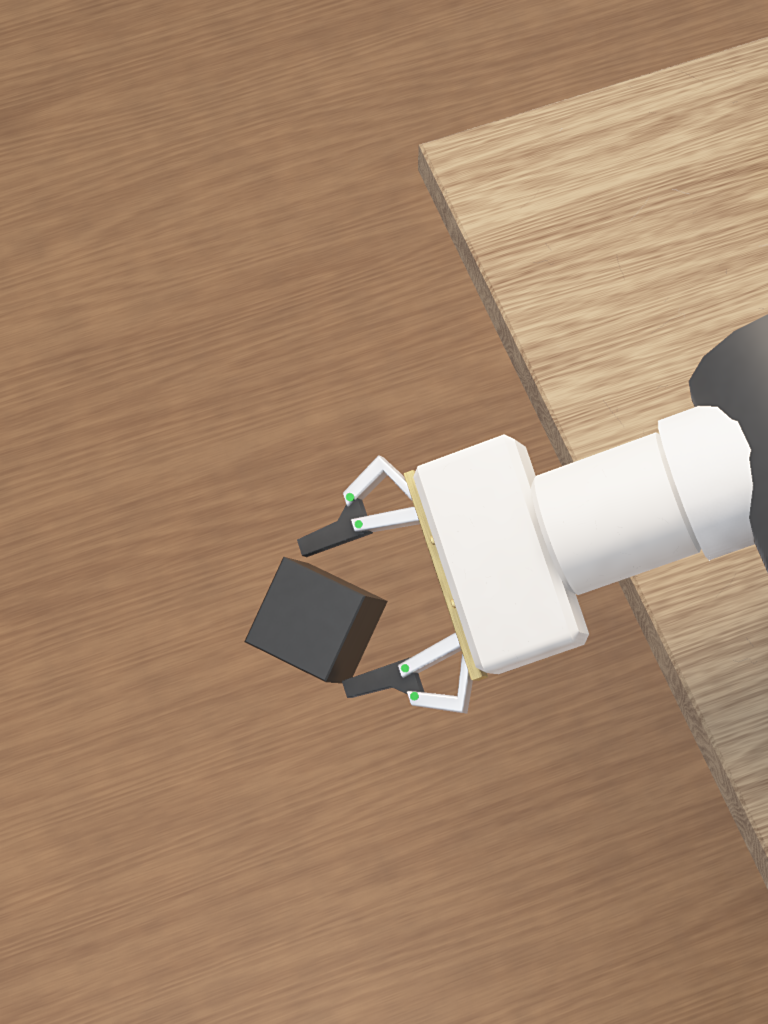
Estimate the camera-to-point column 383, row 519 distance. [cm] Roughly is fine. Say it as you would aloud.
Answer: one hundred thirteen centimetres
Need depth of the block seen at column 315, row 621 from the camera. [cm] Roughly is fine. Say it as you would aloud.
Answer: one hundred twelve centimetres
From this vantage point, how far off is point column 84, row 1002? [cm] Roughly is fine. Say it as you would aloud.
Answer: one hundred ninety-eight centimetres
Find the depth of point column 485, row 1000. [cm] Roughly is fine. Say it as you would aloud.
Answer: one hundred ninety-nine centimetres
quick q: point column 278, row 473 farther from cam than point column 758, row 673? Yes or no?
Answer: yes
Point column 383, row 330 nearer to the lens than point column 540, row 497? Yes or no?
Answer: no
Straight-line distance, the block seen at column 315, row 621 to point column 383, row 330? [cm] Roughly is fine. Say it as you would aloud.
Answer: one hundred twenty-three centimetres
